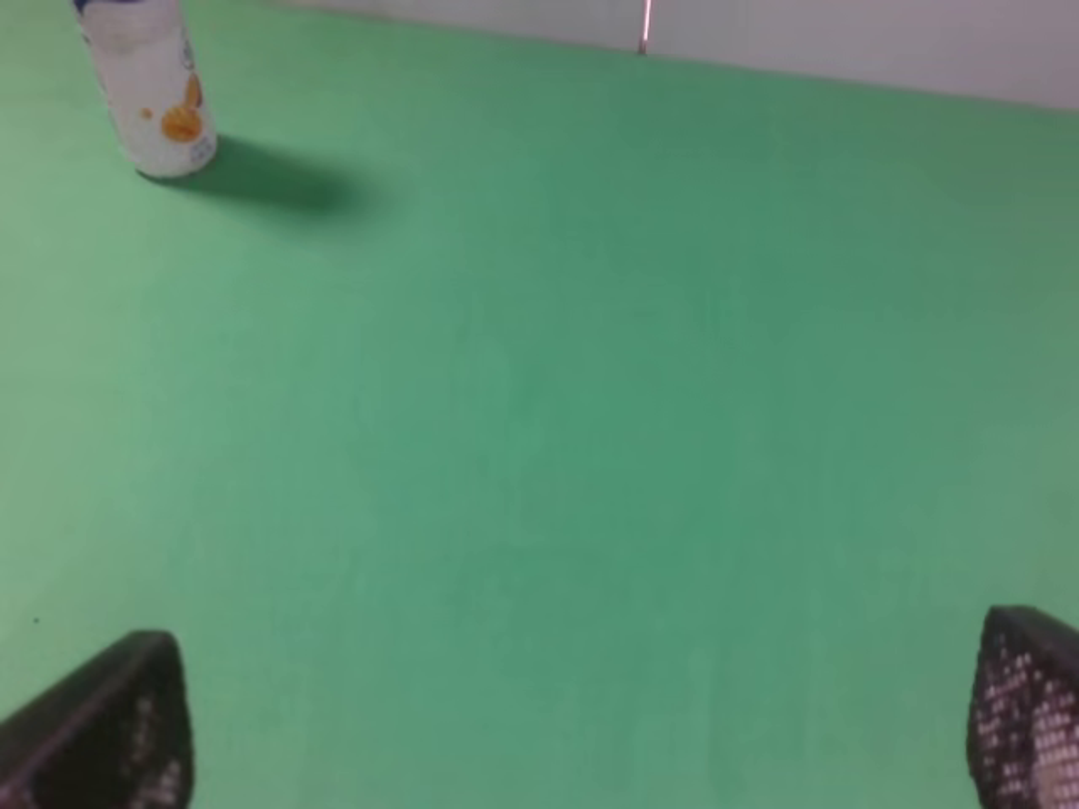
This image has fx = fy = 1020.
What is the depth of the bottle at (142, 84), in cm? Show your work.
True size ≈ 4.6 cm
Edges: (105, 95), (196, 69)
Size in the image = √((196 − 105)² + (95 − 69)²) = 95 px
Depth = focal length × true size ÷ size in the image = 1020 × 4.6 ÷ 95 = 49.4 cm
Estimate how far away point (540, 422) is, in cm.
46.4
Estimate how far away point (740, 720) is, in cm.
37.6
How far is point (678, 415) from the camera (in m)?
0.467
